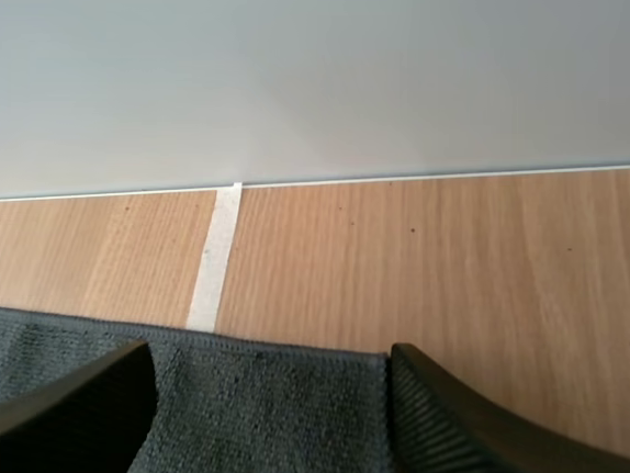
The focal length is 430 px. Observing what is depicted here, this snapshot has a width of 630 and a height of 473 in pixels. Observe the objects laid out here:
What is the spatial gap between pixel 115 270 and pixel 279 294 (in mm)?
74

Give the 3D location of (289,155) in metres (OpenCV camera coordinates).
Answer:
(-0.008, -0.027, 0.141)

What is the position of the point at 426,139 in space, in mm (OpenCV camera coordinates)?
(33, -28, 124)

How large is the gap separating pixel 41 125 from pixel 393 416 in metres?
0.147

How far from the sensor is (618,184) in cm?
11.5

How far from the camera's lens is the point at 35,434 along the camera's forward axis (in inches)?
2.71

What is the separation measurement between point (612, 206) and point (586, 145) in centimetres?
1.8

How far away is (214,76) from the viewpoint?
11.2 centimetres

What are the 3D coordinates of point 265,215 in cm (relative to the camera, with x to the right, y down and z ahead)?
(-1.8, -0.7, 15.3)

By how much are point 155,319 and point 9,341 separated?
73mm

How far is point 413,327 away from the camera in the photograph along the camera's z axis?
121 mm

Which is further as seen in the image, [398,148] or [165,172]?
[165,172]

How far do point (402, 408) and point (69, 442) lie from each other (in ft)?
0.230

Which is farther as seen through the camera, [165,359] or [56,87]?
[165,359]

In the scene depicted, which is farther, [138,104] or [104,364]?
[138,104]

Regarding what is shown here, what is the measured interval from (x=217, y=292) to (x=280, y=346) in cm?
3.2

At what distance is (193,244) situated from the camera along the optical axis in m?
0.160

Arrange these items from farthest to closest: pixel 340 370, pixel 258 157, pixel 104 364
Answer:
pixel 258 157 > pixel 340 370 > pixel 104 364

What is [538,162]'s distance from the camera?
0.123 metres

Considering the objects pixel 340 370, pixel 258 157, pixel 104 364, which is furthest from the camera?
pixel 258 157

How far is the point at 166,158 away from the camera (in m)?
0.154

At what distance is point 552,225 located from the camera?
4.63 inches

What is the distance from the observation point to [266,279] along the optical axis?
0.144 meters
